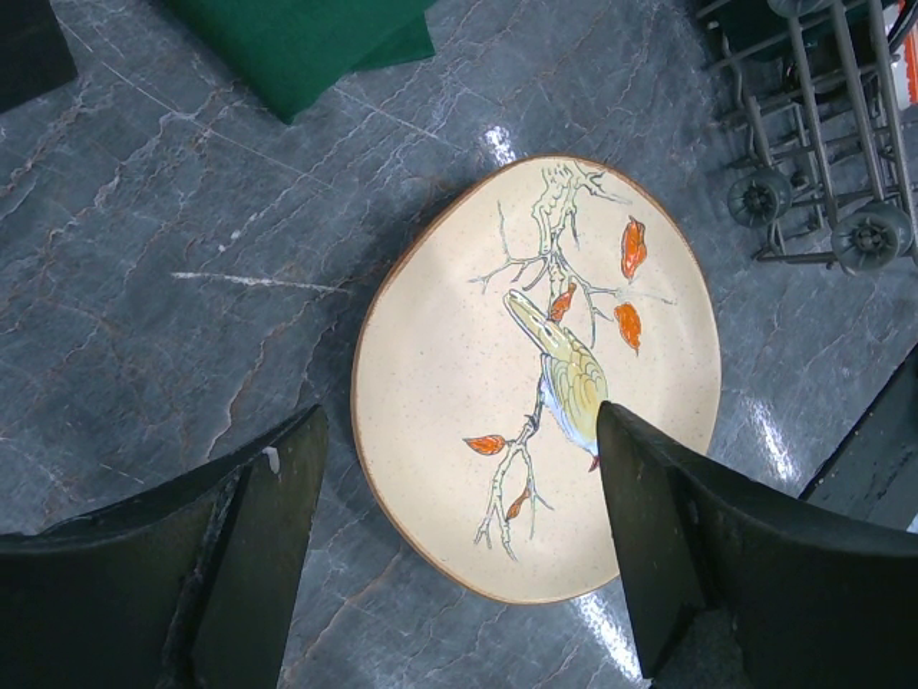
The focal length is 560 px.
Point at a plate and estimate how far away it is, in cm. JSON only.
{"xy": [537, 373], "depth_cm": 26.9}
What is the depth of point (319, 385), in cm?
23.1
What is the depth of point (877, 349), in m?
0.428
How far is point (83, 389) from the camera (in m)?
0.193
